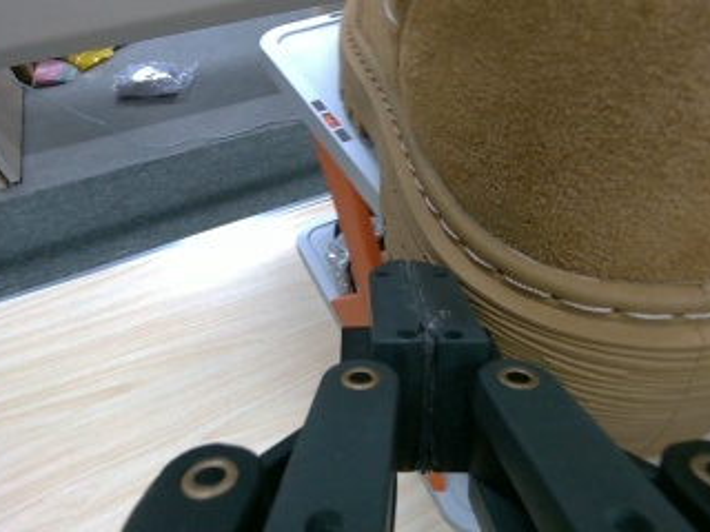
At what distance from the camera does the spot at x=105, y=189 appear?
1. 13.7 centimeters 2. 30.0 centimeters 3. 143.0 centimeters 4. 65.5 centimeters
3.
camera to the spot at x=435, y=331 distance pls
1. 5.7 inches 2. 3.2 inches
2.
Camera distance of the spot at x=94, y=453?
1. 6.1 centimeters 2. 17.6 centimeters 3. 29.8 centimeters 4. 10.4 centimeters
3.
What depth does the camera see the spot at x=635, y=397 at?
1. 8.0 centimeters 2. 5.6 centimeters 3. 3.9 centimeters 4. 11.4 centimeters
4.
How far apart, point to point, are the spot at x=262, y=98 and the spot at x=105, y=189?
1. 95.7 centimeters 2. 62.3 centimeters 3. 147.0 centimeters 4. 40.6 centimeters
2.
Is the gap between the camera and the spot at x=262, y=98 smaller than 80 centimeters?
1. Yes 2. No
2.
